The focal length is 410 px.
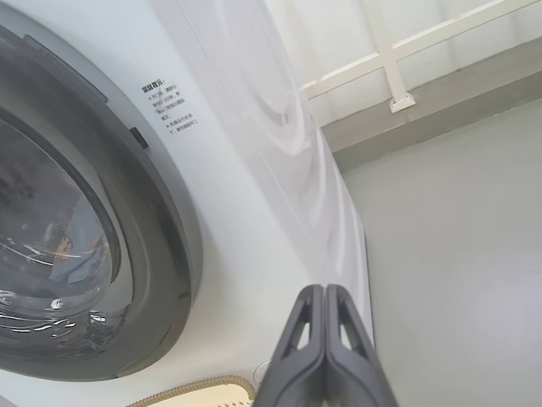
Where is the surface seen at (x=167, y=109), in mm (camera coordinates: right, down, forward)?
(-93, -82, 391)

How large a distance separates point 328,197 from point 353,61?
768 mm

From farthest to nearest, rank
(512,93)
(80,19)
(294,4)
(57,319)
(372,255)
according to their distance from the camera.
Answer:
1. (294,4)
2. (512,93)
3. (372,255)
4. (57,319)
5. (80,19)

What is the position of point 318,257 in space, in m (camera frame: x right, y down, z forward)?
(0.061, 0.070, 0.521)

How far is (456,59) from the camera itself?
1297 millimetres

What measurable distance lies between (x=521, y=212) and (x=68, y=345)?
80.9 cm

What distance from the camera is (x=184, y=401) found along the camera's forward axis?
1.906 feet

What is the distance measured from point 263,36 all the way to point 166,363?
0.513 metres

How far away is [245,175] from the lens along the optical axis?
41.4 centimetres

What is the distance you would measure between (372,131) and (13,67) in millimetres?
1019

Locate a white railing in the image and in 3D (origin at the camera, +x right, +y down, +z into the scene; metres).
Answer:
[396, 60], at (0.373, -0.424, 1.250)

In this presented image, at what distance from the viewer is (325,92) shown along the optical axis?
1.320m

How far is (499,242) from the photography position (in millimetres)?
717

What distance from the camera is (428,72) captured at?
1327mm

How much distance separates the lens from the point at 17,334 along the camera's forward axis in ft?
1.816

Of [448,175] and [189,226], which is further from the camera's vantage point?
[448,175]

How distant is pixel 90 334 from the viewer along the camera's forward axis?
0.517 metres

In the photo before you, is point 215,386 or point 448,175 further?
point 448,175
